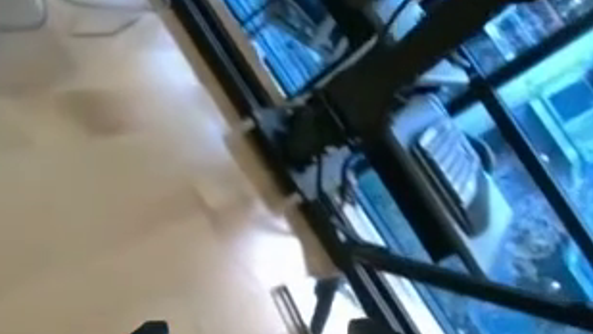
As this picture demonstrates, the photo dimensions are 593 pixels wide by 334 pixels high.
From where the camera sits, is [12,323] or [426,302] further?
[426,302]

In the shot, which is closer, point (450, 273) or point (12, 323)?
point (12, 323)

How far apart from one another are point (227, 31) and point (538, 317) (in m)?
0.523

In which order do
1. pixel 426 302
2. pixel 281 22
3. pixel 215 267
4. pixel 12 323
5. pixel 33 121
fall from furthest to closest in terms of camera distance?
1. pixel 281 22
2. pixel 426 302
3. pixel 215 267
4. pixel 33 121
5. pixel 12 323

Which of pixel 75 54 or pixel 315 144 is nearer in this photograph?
pixel 75 54

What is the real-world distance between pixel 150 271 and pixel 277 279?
18.9cm

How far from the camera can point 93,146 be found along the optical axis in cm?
50.1

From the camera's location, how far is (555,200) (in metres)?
3.441

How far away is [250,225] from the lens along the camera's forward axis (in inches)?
25.55

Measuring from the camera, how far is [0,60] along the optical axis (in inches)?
18.25

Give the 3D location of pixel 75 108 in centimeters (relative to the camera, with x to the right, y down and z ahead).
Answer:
(-18.6, -5.0, 51.0)

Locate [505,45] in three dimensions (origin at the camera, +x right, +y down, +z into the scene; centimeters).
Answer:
(102.3, -59.9, 345.1)

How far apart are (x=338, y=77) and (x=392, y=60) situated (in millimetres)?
75

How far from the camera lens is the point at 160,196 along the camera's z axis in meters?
0.541

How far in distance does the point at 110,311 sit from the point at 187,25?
0.477 m

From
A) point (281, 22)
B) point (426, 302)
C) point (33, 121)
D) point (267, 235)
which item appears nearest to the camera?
point (33, 121)

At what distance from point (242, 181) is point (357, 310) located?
208 mm

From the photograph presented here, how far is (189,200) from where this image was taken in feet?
1.900

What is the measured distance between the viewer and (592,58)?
333.6cm

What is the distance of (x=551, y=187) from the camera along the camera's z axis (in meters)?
3.438

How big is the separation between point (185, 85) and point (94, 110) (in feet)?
0.604

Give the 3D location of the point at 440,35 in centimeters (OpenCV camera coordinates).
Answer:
(13.1, -12.2, 63.8)

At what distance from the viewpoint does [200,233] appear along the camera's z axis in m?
0.563
